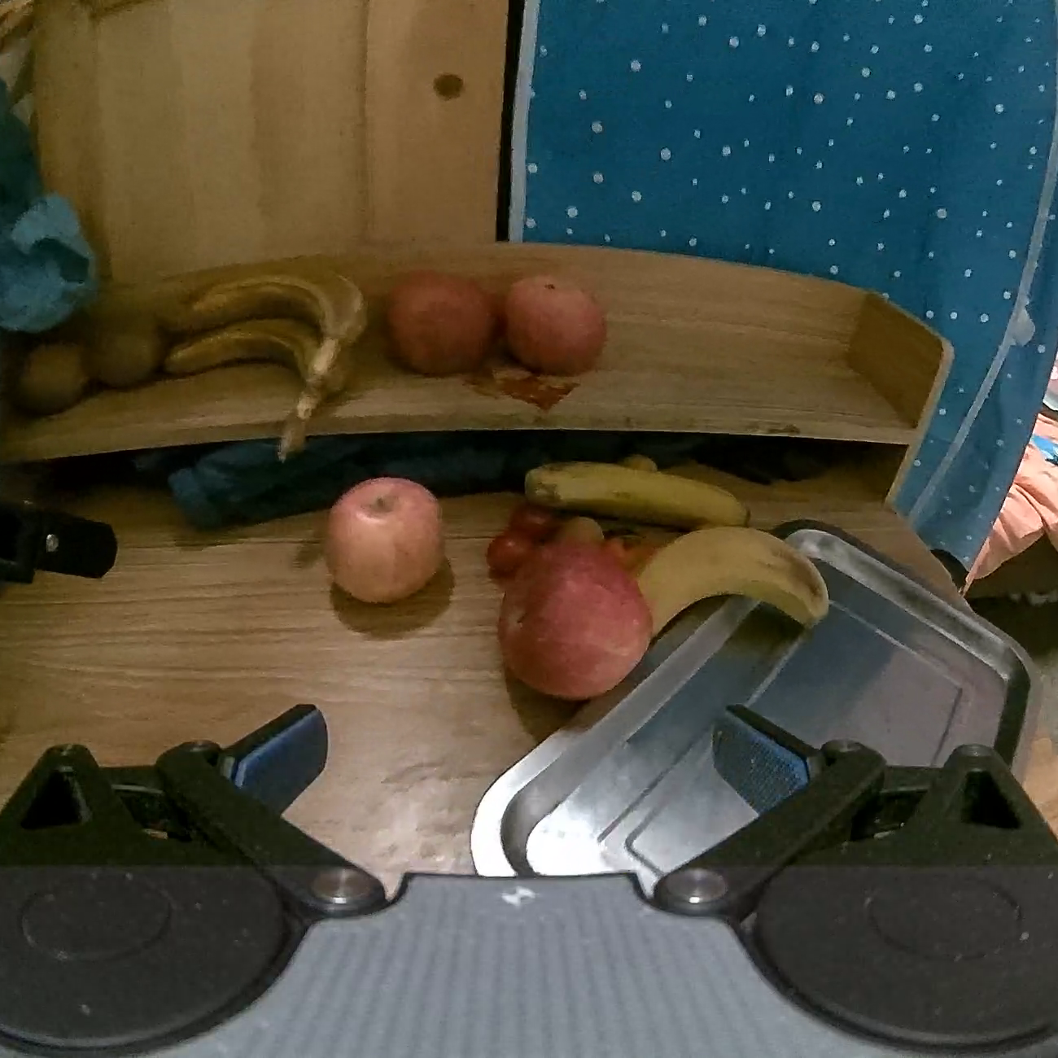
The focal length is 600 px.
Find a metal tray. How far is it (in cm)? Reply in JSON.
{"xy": [657, 769], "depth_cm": 24.6}
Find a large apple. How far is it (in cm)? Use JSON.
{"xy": [385, 526], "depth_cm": 28.1}
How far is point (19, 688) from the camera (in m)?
0.241
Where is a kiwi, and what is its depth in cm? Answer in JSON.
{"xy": [50, 383], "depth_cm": 30.3}
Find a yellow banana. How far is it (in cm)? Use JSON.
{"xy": [290, 343], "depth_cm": 33.8}
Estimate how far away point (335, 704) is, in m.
0.262
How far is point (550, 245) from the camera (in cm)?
36.4
